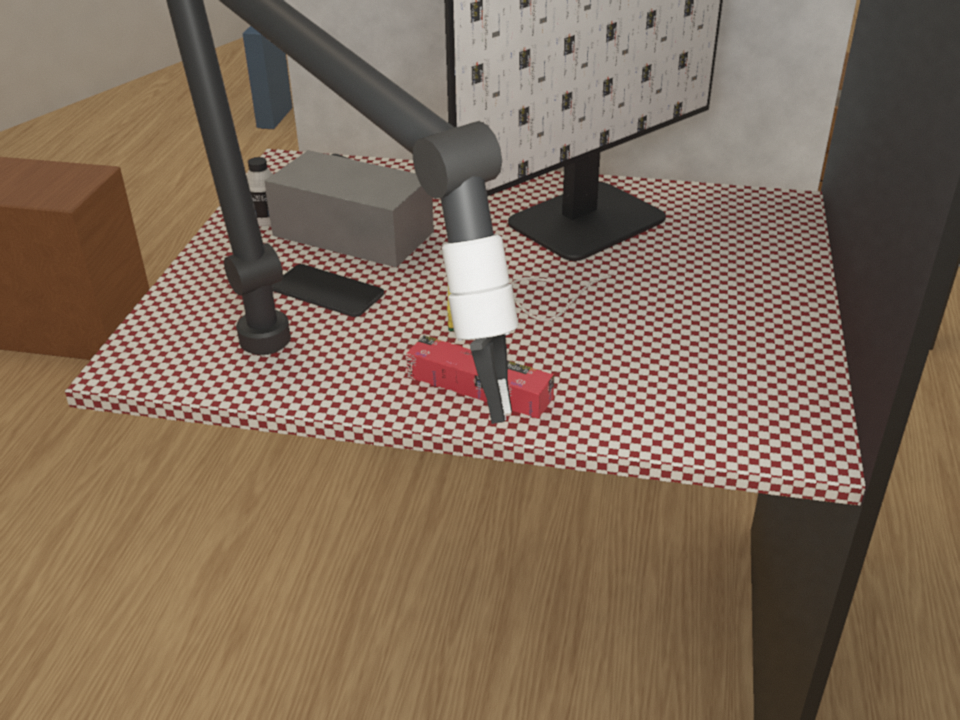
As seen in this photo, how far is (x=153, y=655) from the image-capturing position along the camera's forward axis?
200.4 centimetres

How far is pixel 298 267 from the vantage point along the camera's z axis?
5.086 ft

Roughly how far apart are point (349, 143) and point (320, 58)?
111.2 centimetres

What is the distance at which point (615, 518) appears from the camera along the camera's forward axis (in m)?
2.285

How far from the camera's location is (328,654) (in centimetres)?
200.1

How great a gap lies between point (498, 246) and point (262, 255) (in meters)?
0.523

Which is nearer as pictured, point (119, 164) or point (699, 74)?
point (699, 74)

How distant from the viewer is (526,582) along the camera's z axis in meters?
2.141

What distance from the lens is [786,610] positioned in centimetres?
163.5

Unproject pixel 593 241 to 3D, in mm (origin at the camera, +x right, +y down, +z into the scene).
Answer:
(176, -184, 1598)

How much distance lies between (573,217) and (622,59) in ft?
0.840

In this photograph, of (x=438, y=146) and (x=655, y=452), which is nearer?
(x=438, y=146)

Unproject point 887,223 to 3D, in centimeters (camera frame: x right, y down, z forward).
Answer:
(47.6, -16.0, 120.2)

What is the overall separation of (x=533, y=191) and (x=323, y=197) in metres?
0.389

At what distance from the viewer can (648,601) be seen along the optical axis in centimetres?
209.6

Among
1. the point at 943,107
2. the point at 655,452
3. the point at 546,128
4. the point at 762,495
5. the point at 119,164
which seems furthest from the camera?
the point at 119,164

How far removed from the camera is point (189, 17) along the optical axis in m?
1.179

